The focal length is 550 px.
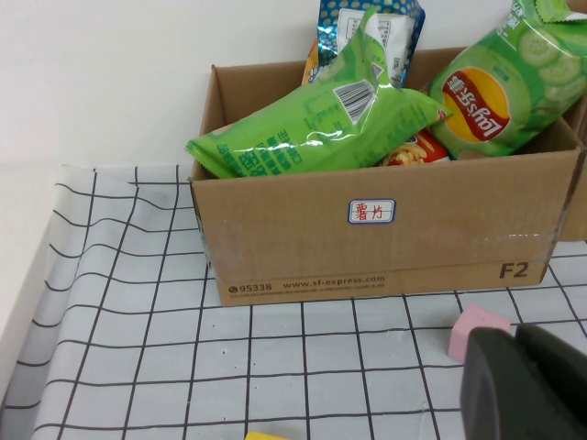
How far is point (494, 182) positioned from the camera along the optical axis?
43.9 centimetres

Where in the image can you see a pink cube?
(462, 335)

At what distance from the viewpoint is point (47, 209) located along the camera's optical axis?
23.99 inches

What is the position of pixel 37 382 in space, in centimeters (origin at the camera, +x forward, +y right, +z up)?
(49.4, -22.4, -13.8)

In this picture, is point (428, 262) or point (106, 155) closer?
point (428, 262)

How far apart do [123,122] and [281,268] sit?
289 millimetres

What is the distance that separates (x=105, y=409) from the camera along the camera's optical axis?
1.508 feet

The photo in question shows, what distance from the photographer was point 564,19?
0.426m

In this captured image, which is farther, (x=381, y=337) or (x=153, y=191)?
(x=153, y=191)

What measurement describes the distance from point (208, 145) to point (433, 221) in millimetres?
197

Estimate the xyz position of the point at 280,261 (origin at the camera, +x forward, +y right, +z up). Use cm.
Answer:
(49.2, -0.9, -3.1)

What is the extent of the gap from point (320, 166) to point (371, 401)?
0.193 meters

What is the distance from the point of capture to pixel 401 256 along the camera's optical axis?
49.0cm

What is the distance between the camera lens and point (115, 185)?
0.666 metres

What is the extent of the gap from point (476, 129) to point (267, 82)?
23.2 cm

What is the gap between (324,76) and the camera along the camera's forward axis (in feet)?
1.555

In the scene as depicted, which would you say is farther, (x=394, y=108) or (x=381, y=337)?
(x=381, y=337)

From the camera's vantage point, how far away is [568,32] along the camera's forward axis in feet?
1.380
